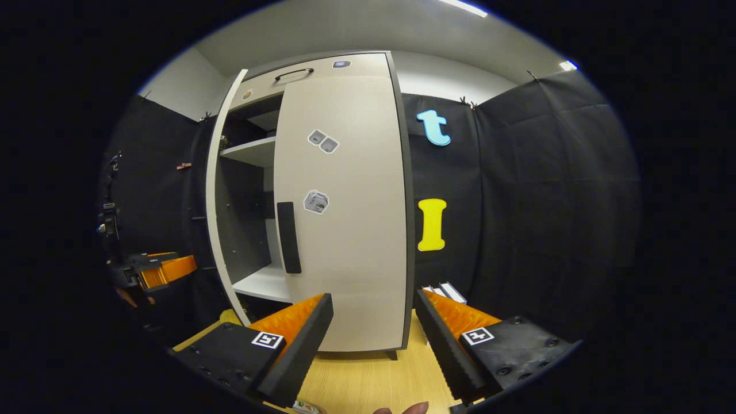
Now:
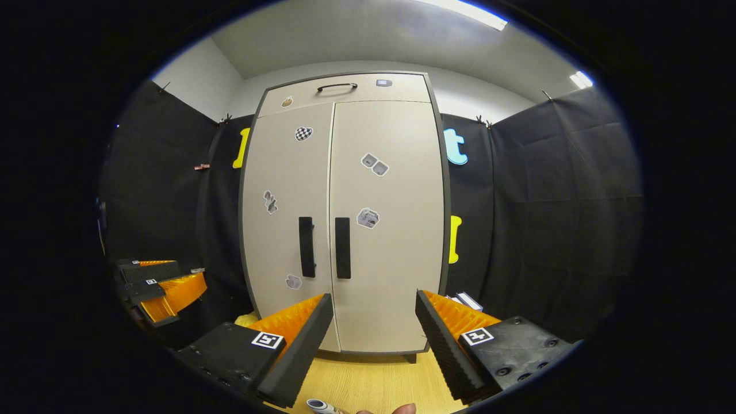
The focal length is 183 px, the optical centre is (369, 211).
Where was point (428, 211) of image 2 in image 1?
[386, 190]
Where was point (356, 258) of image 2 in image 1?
[306, 249]
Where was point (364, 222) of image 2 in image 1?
[312, 206]
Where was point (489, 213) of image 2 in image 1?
[477, 196]
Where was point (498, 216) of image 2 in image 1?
[487, 199]
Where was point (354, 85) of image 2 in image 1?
[310, 69]
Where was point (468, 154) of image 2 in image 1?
[452, 135]
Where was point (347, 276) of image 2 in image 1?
[297, 270]
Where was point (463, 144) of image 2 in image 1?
[445, 125]
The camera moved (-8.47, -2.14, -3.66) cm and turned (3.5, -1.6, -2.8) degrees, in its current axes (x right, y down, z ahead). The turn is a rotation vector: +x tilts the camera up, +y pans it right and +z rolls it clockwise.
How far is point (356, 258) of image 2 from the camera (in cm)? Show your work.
In image 1: (306, 249)
Lens distortion: too large to triangulate
Depth ≈ 37.1 cm
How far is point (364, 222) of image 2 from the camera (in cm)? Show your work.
In image 1: (312, 206)
Lens distortion: small
Without the rotation = (312, 206) rotated by (-3.5, 1.6, 2.8) degrees = (318, 215)
Parallax in x = 318 - 364 = -46 px
Pixels from centre = 318 - 369 = -51 px
Depth = (focal length · move right - pixels from centre · move ahead) / parallax = (183 · (-8.47) - (-51) · (-3.66)) / (-46) = (-1550.01 - 186.66) / (-46) = -1736.67 / (-46) = 37.8 cm
